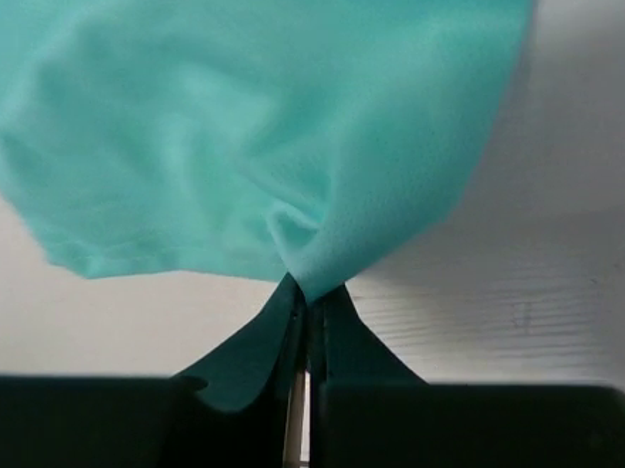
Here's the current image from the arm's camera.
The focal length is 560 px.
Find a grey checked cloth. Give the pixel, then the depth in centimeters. not in the image
